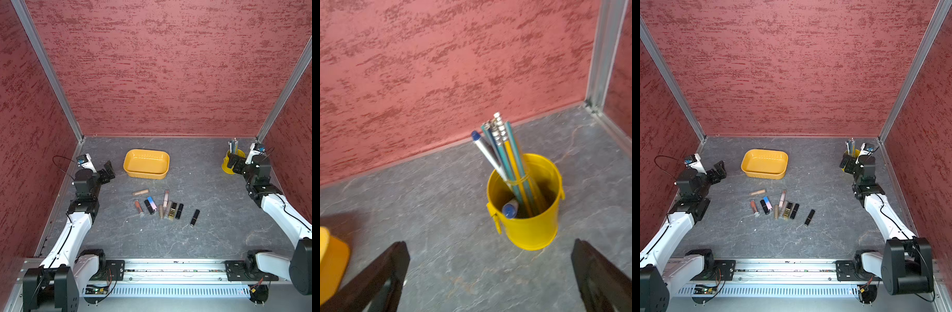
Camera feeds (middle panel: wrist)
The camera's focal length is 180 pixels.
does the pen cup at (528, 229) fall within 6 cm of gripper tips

no

